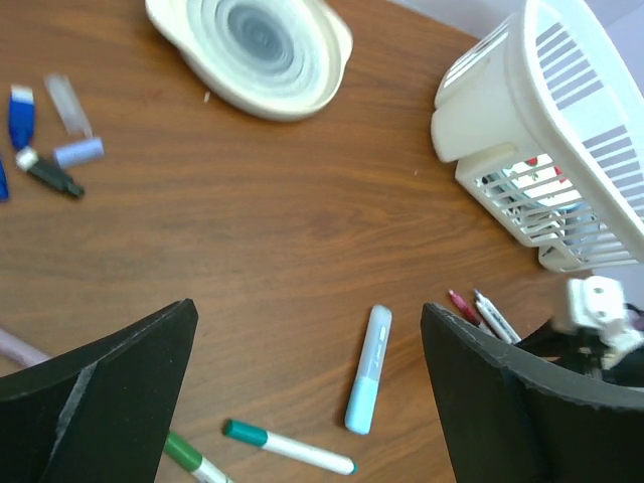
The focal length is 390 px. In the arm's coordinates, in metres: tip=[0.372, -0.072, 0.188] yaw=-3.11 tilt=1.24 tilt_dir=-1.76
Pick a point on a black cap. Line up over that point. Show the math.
Black cap: at (52, 174)
Spot straight below the gripper: (184, 344)
Offset right in the image ≈ -0.102 m
Offset up in the image ≈ 0.101 m
Image right, in the arm's axes = (cos(yaw), sin(yaw)) = (cos(-3.11), sin(-3.11)) = (-1.000, -0.032)
Image up, in the arm's axes = (-sin(yaw), cos(yaw)) = (0.032, -1.000)
Move = offset right × image right + offset up × image up = -0.102 × (-1.000, -0.032) + 0.101 × (0.032, -1.000) = (0.105, -0.098) m
Target = tip + move = (0.372, -0.072) + (0.105, -0.098) = (0.477, -0.170) m
Length of the move = √(0.105² + (-0.098)²) = 0.144 m
Lined up before the move (within 0.02 m)? 0.144 ≥ 0.02, so no
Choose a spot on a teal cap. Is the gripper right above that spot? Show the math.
Teal cap: at (245, 433)
Spot straight below the gripper: (184, 344)
Offset right in the image ≈ 0.048 m
Offset up in the image ≈ -0.062 m
Image right, in the arm's axes = (cos(yaw), sin(yaw)) = (cos(-3.11), sin(-3.11)) = (-1.000, -0.032)
Image up, in the arm's axes = (-sin(yaw), cos(yaw)) = (0.032, -1.000)
Move = offset right × image right + offset up × image up = 0.048 × (-1.000, -0.032) + (-0.062) × (0.032, -1.000) = (-0.050, 0.060) m
Target = tip + move = (0.372, -0.072) + (-0.050, 0.060) = (0.322, -0.012) m
Length of the move = √((-0.050)² + 0.060²) = 0.078 m
Lined up (within 0.02 m)? 0.078 ≥ 0.02, so no
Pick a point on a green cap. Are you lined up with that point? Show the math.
Green cap: at (180, 450)
Spot straight below the gripper: (184, 344)
Offset right in the image ≈ 0.003 m
Offset up in the image ≈ -0.070 m
Image right, in the arm's axes = (cos(yaw), sin(yaw)) = (cos(-3.11), sin(-3.11)) = (-1.000, -0.032)
Image up, in the arm's axes = (-sin(yaw), cos(yaw)) = (0.032, -1.000)
Move = offset right × image right + offset up × image up = 0.003 × (-1.000, -0.032) + (-0.070) × (0.032, -1.000) = (-0.005, 0.070) m
Target = tip + move = (0.372, -0.072) + (-0.005, 0.070) = (0.367, -0.002) m
Length of the move = √((-0.005)² + 0.070²) = 0.070 m
Lined up (within 0.02 m)? 0.070 ≥ 0.02, so no
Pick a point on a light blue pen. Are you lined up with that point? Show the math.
Light blue pen: at (367, 369)
Spot straight below the gripper: (184, 344)
Offset right in the image ≈ 0.163 m
Offset up in the image ≈ -0.015 m
Image right, in the arm's axes = (cos(yaw), sin(yaw)) = (cos(-3.11), sin(-3.11)) = (-1.000, -0.032)
Image up, in the arm's axes = (-sin(yaw), cos(yaw)) = (0.032, -1.000)
Move = offset right × image right + offset up × image up = 0.163 × (-1.000, -0.032) + (-0.015) × (0.032, -1.000) = (-0.163, 0.010) m
Target = tip + move = (0.372, -0.072) + (-0.163, 0.010) = (0.209, -0.062) m
Length of the move = √((-0.163)² + 0.010²) = 0.163 m
Lined up (within 0.02 m)? 0.163 ≥ 0.02, so no
